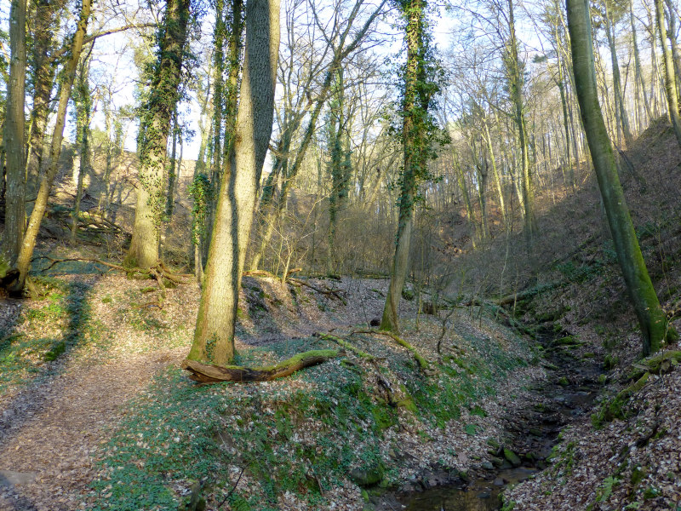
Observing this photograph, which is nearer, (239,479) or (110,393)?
(239,479)

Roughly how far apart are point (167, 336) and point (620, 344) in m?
12.3

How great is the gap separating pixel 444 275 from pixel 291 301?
5.74 metres

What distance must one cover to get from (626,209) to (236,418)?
8112 millimetres

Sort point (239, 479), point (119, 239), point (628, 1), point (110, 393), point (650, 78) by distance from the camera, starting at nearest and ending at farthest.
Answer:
point (239, 479), point (110, 393), point (119, 239), point (628, 1), point (650, 78)

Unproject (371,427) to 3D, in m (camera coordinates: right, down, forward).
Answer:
(0.55, 3.08, 7.14)

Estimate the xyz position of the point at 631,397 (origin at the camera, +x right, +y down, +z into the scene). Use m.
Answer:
(4.56, 2.22, 6.27)

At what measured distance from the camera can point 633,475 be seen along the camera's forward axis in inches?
168

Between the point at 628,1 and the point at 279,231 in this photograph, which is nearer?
the point at 279,231

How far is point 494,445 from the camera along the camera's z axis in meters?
7.75

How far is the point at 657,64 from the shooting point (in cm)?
3203

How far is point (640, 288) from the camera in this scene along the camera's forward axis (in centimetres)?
774

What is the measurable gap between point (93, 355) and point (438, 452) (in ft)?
23.9

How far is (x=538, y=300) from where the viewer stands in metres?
19.3

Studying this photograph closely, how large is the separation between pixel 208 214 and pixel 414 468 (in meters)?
10.1

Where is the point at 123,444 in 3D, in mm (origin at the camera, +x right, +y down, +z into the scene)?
(-2671, 2315, 4910)

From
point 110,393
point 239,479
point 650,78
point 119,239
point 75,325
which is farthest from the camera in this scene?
point 650,78

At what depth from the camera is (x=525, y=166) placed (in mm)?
21828

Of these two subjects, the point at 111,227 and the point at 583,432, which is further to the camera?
the point at 111,227

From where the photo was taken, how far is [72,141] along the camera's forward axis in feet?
81.1

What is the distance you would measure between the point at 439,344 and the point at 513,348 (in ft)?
15.1

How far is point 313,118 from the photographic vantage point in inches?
682

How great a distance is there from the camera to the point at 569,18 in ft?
26.8
